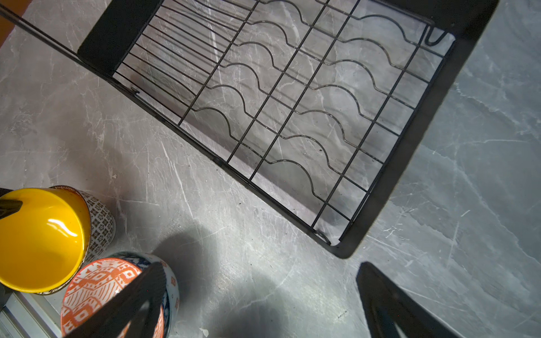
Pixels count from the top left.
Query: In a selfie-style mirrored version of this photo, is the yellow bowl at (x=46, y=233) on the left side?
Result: no
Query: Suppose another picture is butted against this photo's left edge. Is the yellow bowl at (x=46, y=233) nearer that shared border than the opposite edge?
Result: yes
